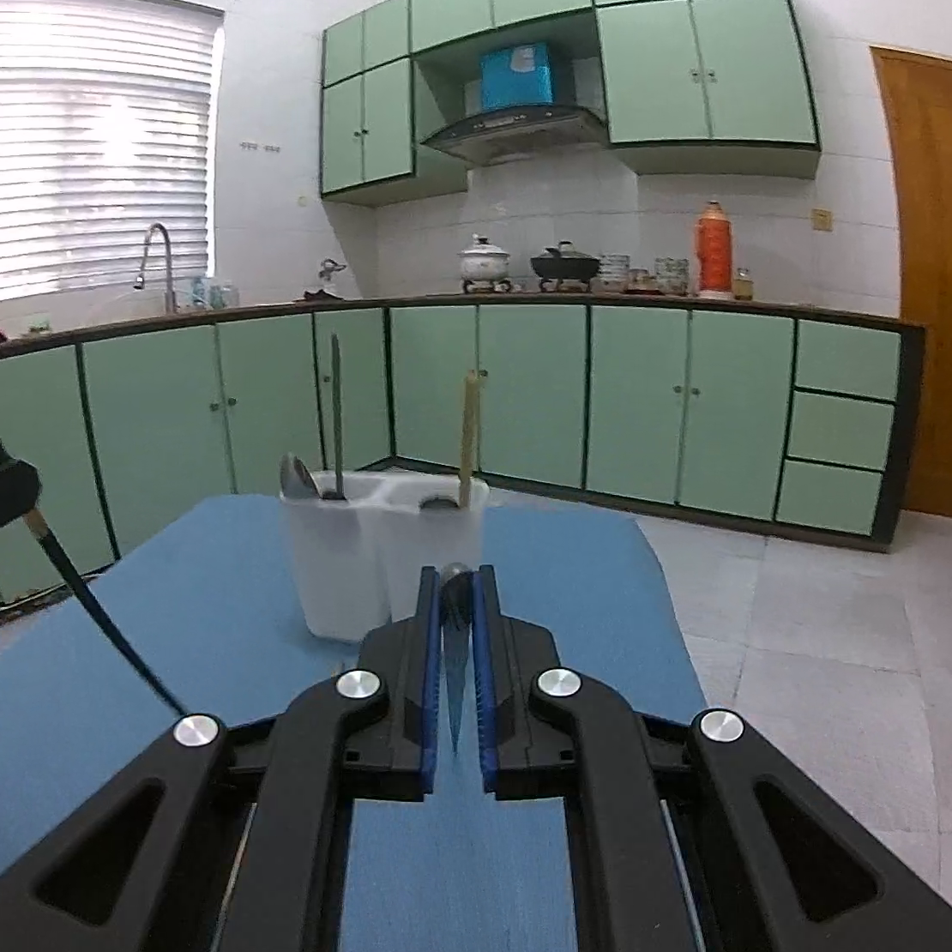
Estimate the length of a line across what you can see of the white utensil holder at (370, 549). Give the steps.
Real size ≈ 14.1 cm
Edges: (291, 550), (482, 562)
Size in the image = √((482 - 291)² + (562 - 550)²) = 191 px
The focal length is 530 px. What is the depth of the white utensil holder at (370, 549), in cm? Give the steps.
Distance from the camera = focal length · real size / size in the image = 530 · 14.1 / 191 = 39.1 cm
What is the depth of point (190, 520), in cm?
61.3
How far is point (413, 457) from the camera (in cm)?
239.8
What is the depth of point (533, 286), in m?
2.42
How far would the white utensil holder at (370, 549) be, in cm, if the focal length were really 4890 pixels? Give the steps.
Distance from the camera = focal length · real size / size in the image = 4890 · 14.1 / 191 = 361.0 cm
